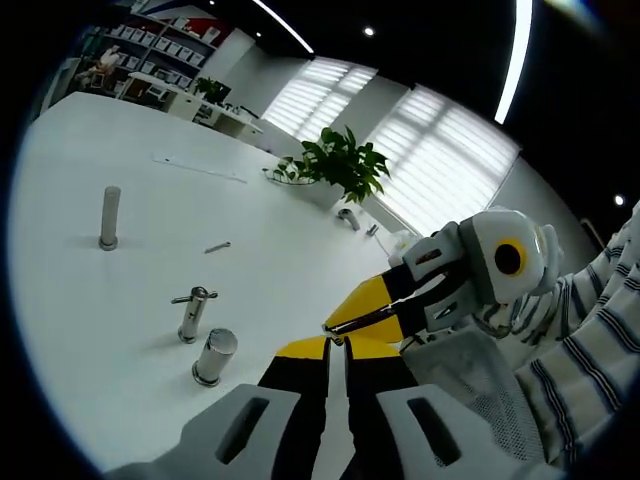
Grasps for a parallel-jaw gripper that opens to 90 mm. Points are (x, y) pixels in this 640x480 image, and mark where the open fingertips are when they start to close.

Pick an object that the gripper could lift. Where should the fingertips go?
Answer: [[189, 343], [237, 374]]

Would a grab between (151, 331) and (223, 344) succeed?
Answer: No

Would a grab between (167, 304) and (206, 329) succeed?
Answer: Yes

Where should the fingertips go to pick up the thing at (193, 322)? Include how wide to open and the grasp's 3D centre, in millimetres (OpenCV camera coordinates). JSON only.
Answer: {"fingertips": [[145, 309], [231, 319]], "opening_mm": 78, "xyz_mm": [-112, 56, 131]}

